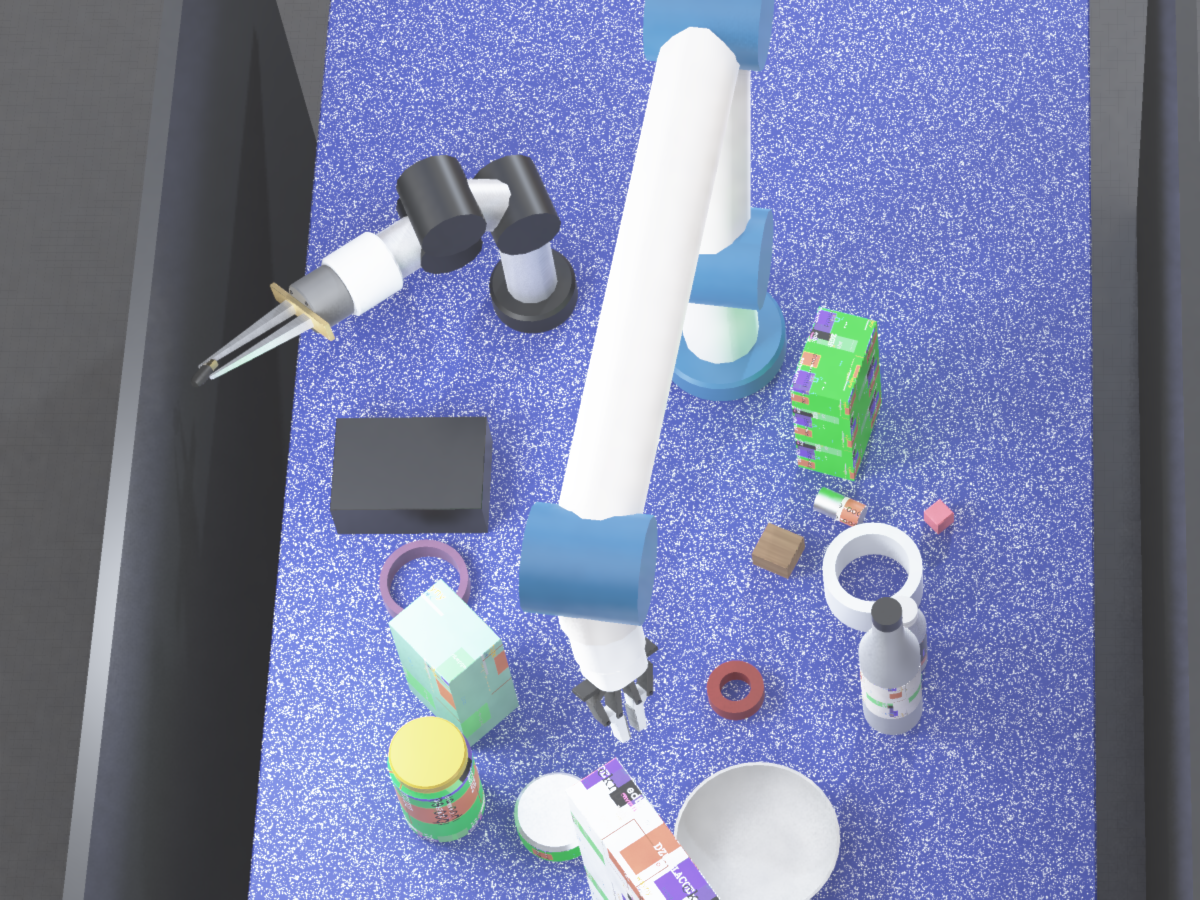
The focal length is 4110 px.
[request] Say the depth of the can at pixel column 547, row 818.
[reply] The camera depth at the can at pixel column 547, row 818 is 4.08m.
[request] How far would I have to move to get from the bowl at pixel column 760, row 833 to the plug at pixel column 203, row 373 in a straight line?
[reply] The straight-line distance between the bowl at pixel column 760, row 833 and the plug at pixel column 203, row 373 is 0.75m.
[request] What depth does the camera see the bowl at pixel column 760, row 833 at?
[reply] The camera sees the bowl at pixel column 760, row 833 at a depth of 4.09m.
[request] Give the depth of the plug at pixel column 203, row 373 relative to the camera.
[reply] The range from the camera to the plug at pixel column 203, row 373 is 4.26m.
[request] How much is the distance from pixel column 718, row 344 to the can at pixel column 547, row 818?
[reply] In the real scene, pixel column 718, row 344 and the can at pixel column 547, row 818 are separated by 0.54m, point to point.
[request] How far is pixel column 806, row 855 from pixel column 901, row 706?
[reply] A straight line from pixel column 806, row 855 to pixel column 901, row 706 would be 0.18m long.
[request] Can you tell me which is farther away, pixel column 1153, row 155 or pixel column 98, row 131?
[reply] In terms of distance to the camera, between pixel column 1153, row 155 and pixel column 98, row 131 the larger belongs to pixel column 98, row 131.
[request] Camera-to-pixel column 785, row 14 range?
[reply] The distance between the camera and pixel column 785, row 14 comes out to 4.53m.
